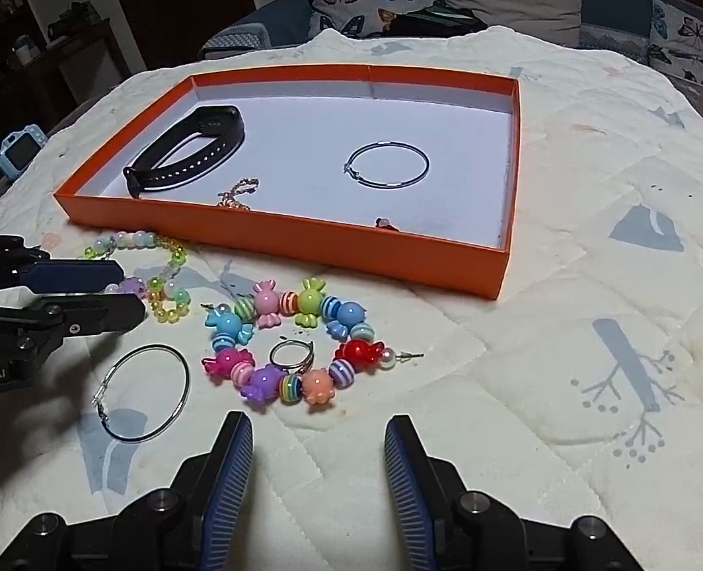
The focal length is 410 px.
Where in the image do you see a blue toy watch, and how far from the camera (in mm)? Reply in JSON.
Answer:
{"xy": [17, 151], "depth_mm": 395}

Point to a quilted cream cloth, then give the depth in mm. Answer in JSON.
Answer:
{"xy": [612, 355], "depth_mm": 138}

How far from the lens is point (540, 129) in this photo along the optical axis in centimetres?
25.6

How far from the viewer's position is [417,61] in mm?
360

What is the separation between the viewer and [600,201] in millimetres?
199

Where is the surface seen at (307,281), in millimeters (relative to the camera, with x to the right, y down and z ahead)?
(-19, -2, 179)

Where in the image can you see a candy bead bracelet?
[295, 349]

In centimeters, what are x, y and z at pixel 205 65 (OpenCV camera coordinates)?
(-19.4, -31.2, 48.0)

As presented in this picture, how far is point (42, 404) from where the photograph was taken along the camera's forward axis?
158mm

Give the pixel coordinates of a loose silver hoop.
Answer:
(143, 402)

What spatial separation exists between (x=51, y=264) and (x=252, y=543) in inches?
6.69

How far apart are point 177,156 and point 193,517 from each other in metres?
0.289

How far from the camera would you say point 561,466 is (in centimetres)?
11.6

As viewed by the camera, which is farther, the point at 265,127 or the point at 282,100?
the point at 282,100

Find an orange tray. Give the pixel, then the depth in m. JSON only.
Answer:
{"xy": [288, 246], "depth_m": 0.193}

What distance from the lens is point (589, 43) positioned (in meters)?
1.357

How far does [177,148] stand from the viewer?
0.300 m

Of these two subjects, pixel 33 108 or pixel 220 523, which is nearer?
pixel 220 523

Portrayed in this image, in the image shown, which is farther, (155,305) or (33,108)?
(33,108)

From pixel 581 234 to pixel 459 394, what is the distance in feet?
0.372

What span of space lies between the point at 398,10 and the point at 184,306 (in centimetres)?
175.1

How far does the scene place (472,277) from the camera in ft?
0.538

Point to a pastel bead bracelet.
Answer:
[166,283]
